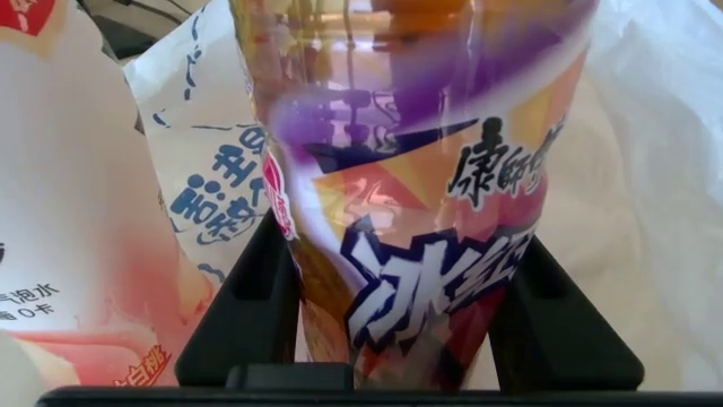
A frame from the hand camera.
Estimate how far the point at (225, 362) lies from the tea bottle at (435, 170) in the physical scene. I need it in centimetres. Tell me briefly.
It comes to 5.0 centimeters.
Farther one, the point at (225, 362) or the point at (255, 260)? Tell me briefly.
I think the point at (255, 260).
From where this photo was taken, how far away is the tea bottle at (435, 170)? I need it in centimetres. Tell me briefly.
Estimated at 5.8 centimeters.
What's the 3D distance the point at (392, 51) to the point at (598, 331)? I need it in centimetres. Tell me briefly.
It's about 6.5 centimeters.
Tell me if the point at (215, 315) is nearer to the camera than 4.5 centimeters.
No.
